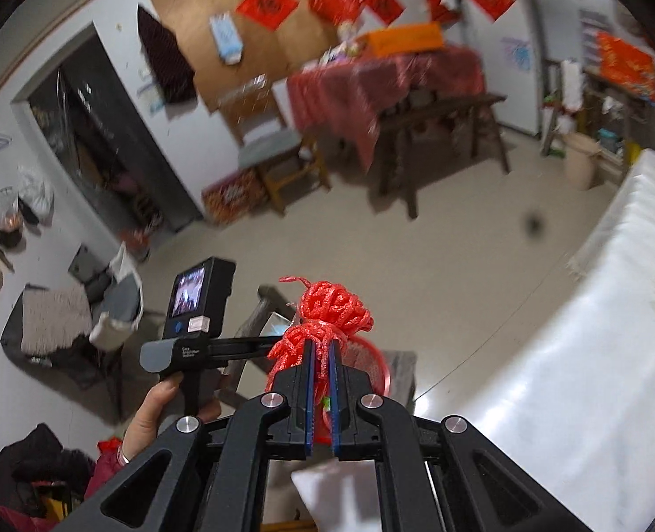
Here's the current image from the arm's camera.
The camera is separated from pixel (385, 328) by 96.3 cm.
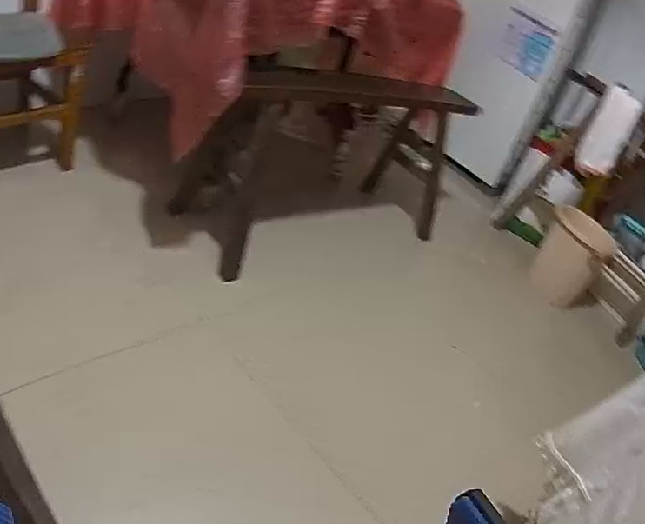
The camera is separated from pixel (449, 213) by 205.6 cm.
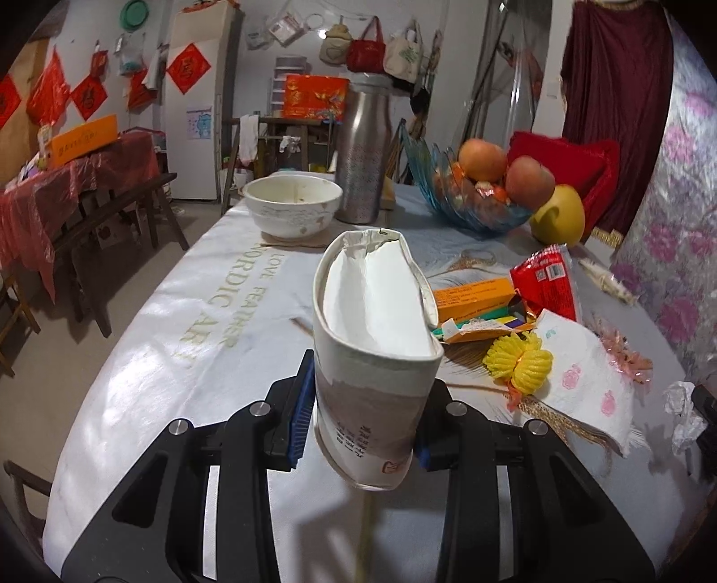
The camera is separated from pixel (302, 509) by 10.6 cm.
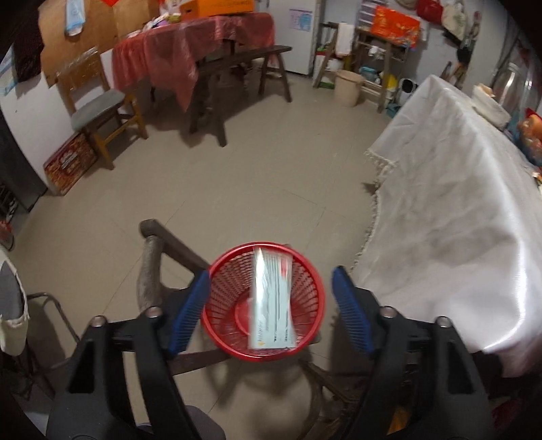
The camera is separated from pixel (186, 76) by 78.6 cm.
